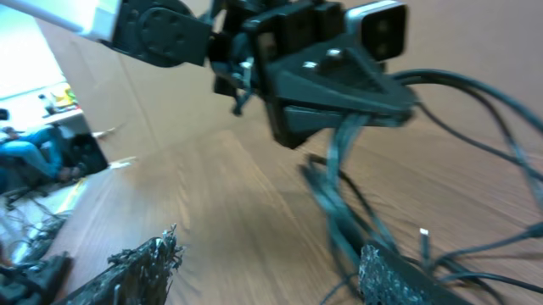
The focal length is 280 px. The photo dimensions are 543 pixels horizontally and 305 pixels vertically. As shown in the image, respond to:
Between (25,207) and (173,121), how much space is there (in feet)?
9.873

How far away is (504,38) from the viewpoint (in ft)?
1.384

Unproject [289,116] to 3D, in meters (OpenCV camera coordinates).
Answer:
(0.014, -0.024, 0.193)

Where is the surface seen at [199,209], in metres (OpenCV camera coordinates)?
(-0.129, 0.108, 0.511)

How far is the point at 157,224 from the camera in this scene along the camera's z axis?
1.647 ft

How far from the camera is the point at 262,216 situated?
0.447 metres

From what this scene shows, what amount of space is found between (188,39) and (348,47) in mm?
130

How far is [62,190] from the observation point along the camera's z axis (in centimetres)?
318.3

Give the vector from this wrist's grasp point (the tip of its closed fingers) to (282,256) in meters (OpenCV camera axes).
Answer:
(0.017, 0.104, 0.268)

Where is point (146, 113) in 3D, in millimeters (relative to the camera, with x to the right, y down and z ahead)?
(-366, -114, 816)

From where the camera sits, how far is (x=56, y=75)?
323.0cm

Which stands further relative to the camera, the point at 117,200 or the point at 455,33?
the point at 117,200

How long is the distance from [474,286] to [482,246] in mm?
59

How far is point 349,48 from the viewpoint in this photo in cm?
18.5

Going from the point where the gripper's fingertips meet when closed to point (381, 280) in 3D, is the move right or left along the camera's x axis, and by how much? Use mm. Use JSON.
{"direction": "right", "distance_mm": 32}

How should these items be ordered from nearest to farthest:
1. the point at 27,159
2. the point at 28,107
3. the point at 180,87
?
the point at 180,87 < the point at 27,159 < the point at 28,107

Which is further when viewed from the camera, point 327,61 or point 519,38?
point 519,38

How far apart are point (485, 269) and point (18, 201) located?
401.6cm

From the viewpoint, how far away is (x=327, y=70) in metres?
0.180

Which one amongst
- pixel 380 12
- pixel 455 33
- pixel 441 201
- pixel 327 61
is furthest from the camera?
pixel 455 33

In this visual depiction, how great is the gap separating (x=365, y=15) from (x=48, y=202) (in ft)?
12.226

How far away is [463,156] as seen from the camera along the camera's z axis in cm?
46.2

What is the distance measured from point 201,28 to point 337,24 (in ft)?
0.362

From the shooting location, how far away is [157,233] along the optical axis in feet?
1.567

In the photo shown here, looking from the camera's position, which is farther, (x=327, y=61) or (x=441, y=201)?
(x=441, y=201)

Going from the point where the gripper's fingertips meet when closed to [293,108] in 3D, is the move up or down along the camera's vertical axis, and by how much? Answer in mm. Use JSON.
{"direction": "up", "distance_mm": 64}

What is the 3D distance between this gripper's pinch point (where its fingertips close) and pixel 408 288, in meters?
0.045
